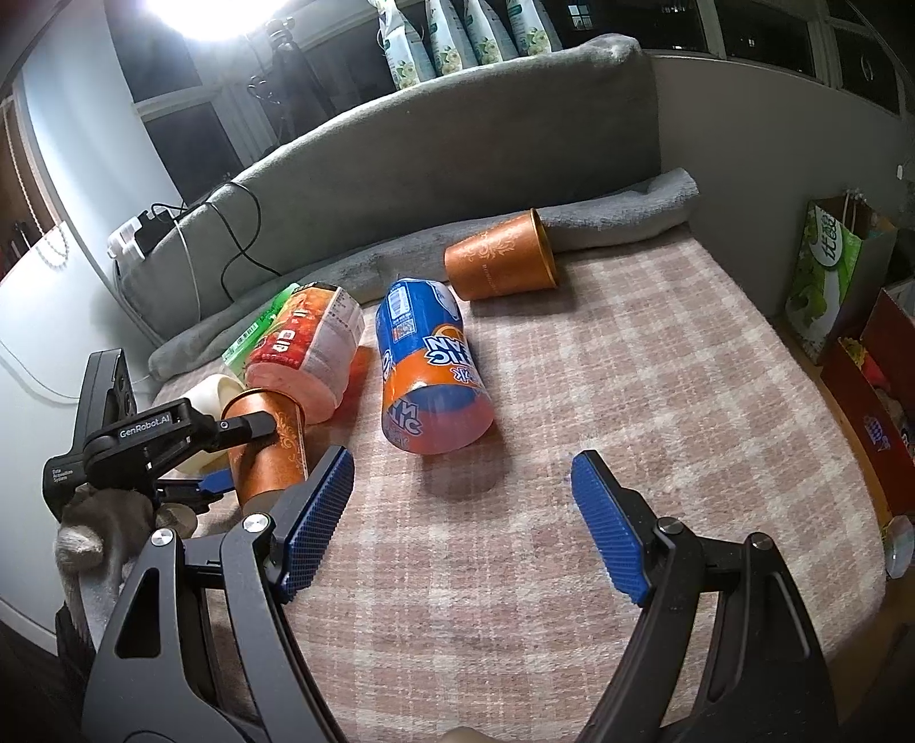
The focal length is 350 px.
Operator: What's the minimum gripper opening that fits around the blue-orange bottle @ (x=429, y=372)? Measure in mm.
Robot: About 55mm.
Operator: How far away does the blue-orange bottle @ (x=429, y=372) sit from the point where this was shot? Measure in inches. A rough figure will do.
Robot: About 7in.
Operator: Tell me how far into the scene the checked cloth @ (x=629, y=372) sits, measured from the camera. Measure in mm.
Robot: About 215mm.
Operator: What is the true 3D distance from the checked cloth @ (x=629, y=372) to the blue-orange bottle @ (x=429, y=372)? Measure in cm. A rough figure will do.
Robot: About 13cm.
